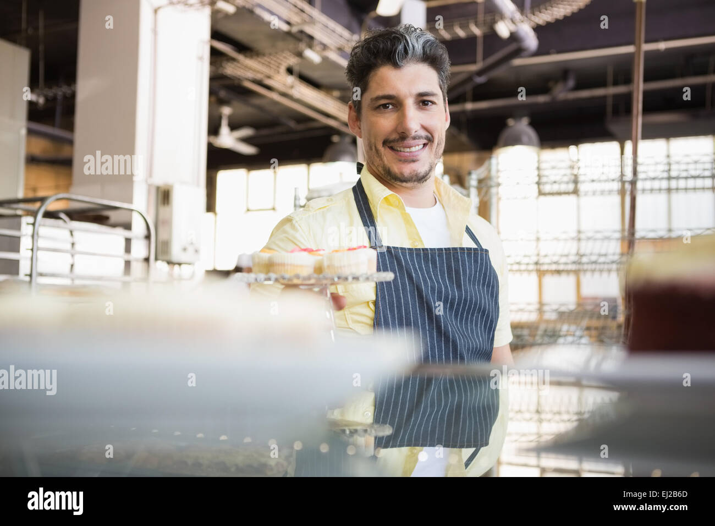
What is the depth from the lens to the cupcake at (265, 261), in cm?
87.6
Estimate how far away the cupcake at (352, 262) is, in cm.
86.8
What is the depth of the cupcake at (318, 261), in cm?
90.7
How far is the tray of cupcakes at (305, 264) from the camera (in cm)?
86.2
